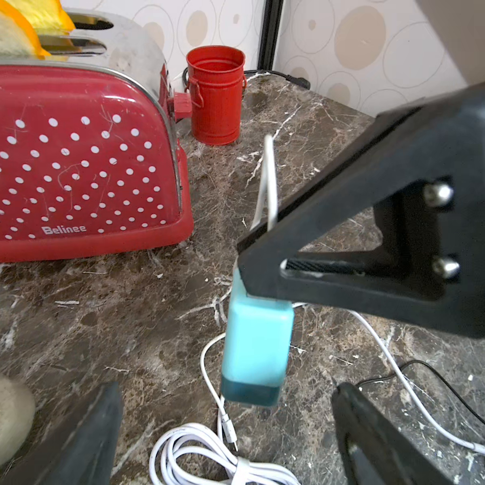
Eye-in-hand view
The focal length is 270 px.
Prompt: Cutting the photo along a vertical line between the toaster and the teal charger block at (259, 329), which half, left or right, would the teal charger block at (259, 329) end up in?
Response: right

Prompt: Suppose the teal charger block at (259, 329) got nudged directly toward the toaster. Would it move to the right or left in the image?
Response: left

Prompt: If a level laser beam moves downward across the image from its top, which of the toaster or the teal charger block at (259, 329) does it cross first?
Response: the toaster

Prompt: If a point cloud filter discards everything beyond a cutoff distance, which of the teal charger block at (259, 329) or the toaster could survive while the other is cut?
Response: the teal charger block

